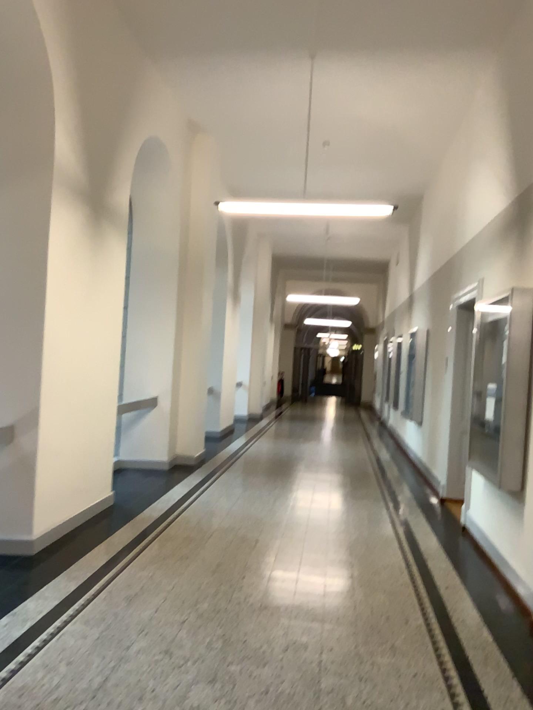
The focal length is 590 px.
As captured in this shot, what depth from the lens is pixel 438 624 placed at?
142 inches

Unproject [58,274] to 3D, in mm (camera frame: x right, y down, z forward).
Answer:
(-1620, -607, 4590)

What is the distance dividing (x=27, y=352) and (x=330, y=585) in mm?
2759

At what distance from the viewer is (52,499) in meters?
4.69

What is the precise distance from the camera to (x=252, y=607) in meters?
3.67

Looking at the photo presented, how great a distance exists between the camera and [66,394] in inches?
190

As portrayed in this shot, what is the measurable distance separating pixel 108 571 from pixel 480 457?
9.91 ft

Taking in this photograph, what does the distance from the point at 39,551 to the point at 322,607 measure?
2.22 metres

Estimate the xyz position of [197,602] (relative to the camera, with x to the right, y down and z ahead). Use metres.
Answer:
(-0.44, 1.55, 3.70)

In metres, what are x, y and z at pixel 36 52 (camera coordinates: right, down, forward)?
(-1.66, -2.15, 4.25)

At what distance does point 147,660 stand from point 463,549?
2.95m

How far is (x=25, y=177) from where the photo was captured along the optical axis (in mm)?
4379

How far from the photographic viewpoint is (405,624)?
3572mm

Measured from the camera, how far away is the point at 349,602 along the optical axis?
384 cm

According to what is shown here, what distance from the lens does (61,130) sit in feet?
14.7

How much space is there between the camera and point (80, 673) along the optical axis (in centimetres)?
282
